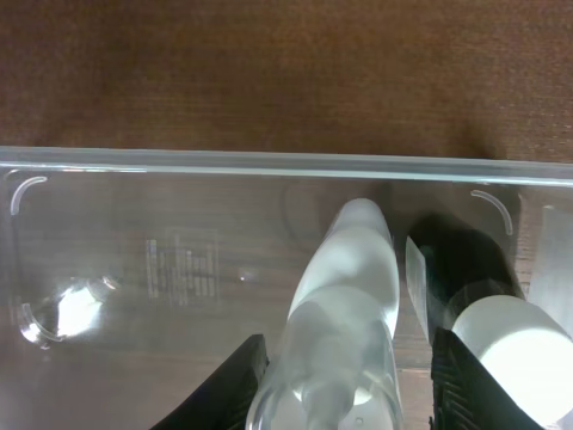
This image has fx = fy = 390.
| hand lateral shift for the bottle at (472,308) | right 4.1 centimetres |
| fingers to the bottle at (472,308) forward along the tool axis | 2.1 centimetres |
